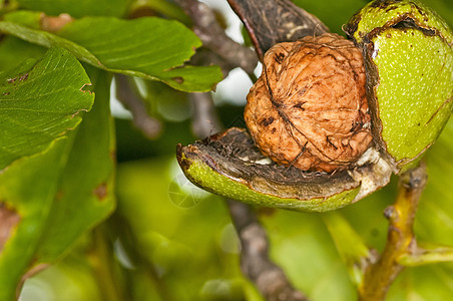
Need depth of the walnut from the camera. Answer in a sentence.
=> The walnut sits 206 millimetres from the camera.
Need depth of the green leaf at [85, 177] from the camera. Answer in a sentence.
=> The green leaf at [85, 177] sits 249 millimetres from the camera.
Need depth of the twig at [136, 107] from the camera. Answer in a sentence.
=> The twig at [136, 107] sits 295 millimetres from the camera.
